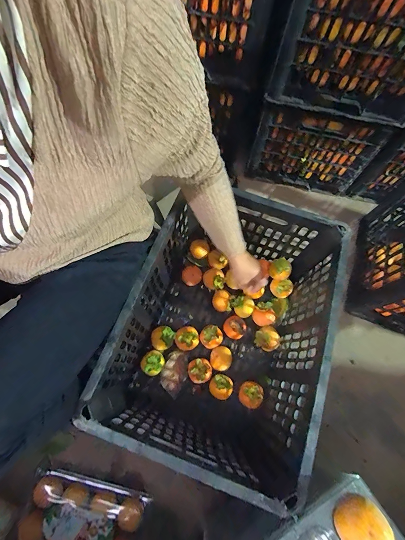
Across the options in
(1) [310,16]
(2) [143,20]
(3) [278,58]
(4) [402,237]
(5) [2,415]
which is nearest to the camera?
(2) [143,20]

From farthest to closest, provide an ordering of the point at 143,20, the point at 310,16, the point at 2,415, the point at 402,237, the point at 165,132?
1. the point at 402,237
2. the point at 310,16
3. the point at 2,415
4. the point at 165,132
5. the point at 143,20

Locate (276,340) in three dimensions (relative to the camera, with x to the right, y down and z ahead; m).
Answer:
(0.180, 0.172, 0.639)

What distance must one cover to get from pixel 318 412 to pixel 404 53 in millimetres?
694

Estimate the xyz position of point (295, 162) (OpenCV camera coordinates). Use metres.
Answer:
(0.296, -0.340, 0.831)

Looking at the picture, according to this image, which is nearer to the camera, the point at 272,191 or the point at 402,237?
the point at 402,237

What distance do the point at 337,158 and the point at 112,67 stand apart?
78.8 cm

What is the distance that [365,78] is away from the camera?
0.57m

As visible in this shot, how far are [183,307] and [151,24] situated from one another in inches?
24.61

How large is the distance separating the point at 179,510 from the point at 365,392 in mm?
546

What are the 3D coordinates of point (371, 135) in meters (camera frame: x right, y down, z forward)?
(0.441, -0.352, 0.682)

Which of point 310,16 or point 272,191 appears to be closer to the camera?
point 310,16

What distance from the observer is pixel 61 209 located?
257 mm

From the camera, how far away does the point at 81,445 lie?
60.8 centimetres

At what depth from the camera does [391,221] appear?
2.580 feet

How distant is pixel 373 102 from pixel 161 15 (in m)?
0.64

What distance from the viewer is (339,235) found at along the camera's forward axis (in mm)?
509

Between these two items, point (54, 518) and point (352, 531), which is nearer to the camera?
point (352, 531)

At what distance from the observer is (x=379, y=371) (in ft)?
2.40

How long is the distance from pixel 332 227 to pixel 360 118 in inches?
13.42

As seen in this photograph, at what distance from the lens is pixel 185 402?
0.65 metres

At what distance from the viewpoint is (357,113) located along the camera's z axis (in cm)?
63.3

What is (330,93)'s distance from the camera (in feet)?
2.01
